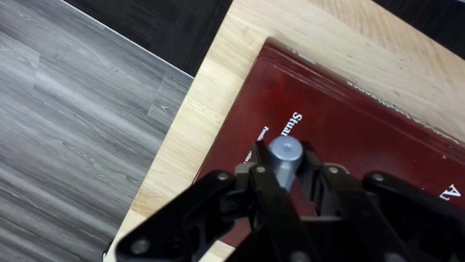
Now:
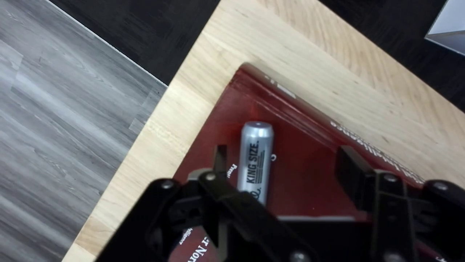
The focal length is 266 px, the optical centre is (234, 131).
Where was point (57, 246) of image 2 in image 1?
[94, 229]
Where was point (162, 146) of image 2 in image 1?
[199, 118]
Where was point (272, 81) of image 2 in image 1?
[294, 51]
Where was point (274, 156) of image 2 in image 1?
[299, 116]
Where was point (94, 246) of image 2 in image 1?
[147, 211]
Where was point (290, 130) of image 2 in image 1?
[312, 92]
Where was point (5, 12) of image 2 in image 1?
[17, 12]
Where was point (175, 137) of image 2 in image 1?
[210, 109]
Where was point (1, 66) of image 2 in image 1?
[21, 66]
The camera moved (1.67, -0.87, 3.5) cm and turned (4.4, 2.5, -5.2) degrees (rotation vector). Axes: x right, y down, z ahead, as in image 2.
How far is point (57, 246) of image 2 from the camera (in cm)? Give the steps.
Same point in image 1: (94, 229)
Lens distortion: small
Without the rotation = (94, 229) rotated by (-4.4, -2.5, 5.2) degrees = (64, 241)
Parallax in x = 64 − 57 = 7 px, too small to triangulate
Estimated depth ≈ 146.9 cm
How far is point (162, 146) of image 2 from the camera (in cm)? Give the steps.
Same point in image 1: (199, 118)
Lens distortion: small
Without the rotation = (199, 118) rotated by (-4.4, -2.5, 5.2) degrees = (188, 135)
Parallax in x = 188 − 162 = 26 px
Pixels from centre = 188 − 234 = -46 px
Depth = (focal length × move right − pixels from centre × move ahead) ÷ parallax = (266 × 1.67 − (-46) × 3.5) ÷ 26 = (444.22 − (-161)) ÷ 26 = 605.22 ÷ 26 = 23.3 cm
